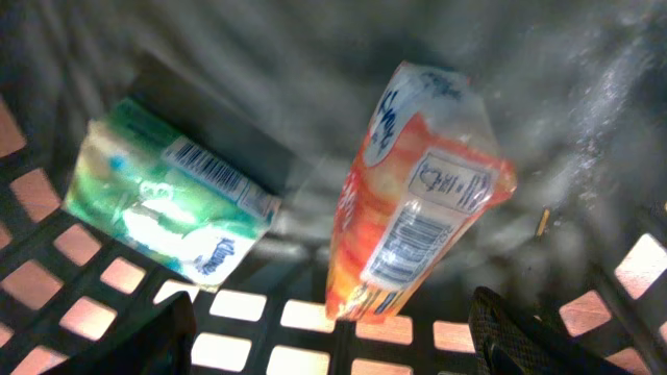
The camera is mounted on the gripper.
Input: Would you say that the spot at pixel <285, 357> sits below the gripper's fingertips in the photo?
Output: yes
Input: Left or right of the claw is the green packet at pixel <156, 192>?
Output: left
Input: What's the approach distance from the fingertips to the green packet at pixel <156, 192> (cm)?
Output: 4.4
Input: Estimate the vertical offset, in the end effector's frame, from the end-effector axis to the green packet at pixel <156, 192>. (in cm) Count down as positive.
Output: -1.5
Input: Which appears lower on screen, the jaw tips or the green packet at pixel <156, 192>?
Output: the jaw tips
